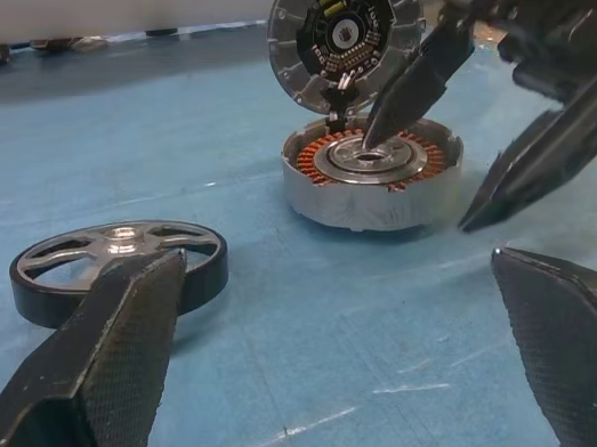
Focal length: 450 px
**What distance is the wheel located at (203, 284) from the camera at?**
Around 6.8in.

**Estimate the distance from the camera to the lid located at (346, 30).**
Around 9.9in.

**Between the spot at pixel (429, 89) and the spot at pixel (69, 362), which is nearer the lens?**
The spot at pixel (69, 362).

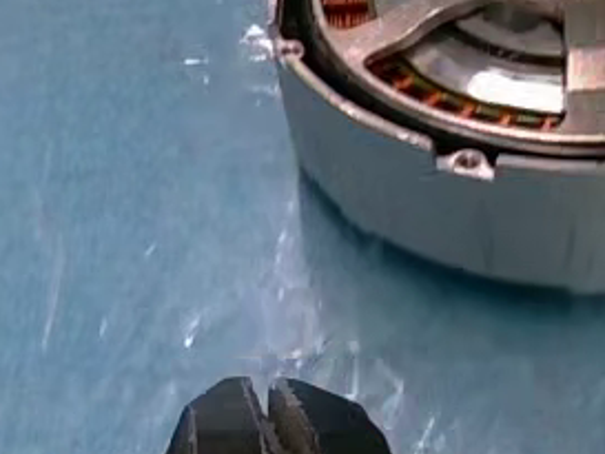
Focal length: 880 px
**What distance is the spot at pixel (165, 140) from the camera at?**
Around 6.6in.

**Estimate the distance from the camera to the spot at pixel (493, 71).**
Around 5.2in.

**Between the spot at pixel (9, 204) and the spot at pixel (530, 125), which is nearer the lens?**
The spot at pixel (530, 125).

